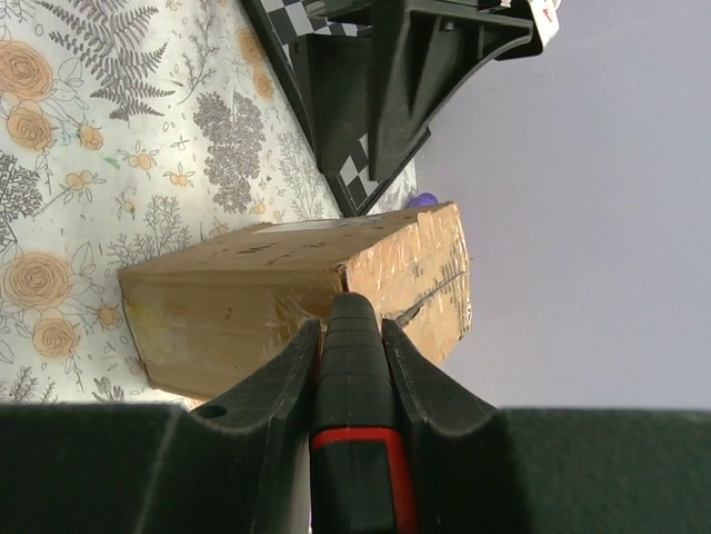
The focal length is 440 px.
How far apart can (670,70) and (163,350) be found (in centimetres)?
71.5

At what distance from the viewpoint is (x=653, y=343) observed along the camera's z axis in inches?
24.70

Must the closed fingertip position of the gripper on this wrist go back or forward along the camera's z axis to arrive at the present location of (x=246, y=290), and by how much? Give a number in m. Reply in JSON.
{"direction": "forward", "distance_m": 0.107}

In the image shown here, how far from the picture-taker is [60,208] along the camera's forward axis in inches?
12.38

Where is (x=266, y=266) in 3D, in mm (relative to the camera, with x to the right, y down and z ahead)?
(-52, -3, 254)

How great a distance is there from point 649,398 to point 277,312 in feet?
2.09

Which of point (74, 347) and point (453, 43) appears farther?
point (74, 347)

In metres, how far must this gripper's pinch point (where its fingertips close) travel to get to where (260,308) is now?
0.12

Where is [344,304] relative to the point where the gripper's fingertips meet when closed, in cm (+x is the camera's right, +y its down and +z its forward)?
(-0.2, -0.8, 0.5)

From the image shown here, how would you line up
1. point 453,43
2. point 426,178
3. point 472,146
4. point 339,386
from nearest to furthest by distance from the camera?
point 339,386
point 453,43
point 472,146
point 426,178

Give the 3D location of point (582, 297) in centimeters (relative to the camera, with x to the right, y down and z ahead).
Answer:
(35.3, 4.0, 67.6)

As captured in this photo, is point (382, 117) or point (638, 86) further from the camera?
point (638, 86)

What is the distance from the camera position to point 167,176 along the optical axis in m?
0.39

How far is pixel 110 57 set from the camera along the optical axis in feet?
1.15

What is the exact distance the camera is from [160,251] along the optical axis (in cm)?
37.6

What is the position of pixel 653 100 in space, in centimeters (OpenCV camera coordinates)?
(41.7, -23.9, 60.3)

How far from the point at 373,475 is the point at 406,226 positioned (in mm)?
222

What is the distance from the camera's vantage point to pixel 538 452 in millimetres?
32

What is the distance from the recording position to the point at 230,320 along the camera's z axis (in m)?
0.27

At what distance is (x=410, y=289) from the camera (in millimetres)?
277

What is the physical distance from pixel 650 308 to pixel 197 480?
73.3 centimetres

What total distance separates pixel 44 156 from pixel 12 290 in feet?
0.32

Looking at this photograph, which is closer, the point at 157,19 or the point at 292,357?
the point at 292,357

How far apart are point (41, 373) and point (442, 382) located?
0.32m

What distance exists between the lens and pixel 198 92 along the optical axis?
418 mm

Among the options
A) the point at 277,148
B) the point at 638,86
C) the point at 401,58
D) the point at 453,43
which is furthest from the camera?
the point at 638,86

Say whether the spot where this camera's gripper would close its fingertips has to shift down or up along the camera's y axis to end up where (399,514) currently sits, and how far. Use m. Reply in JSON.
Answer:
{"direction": "down", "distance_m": 0.017}
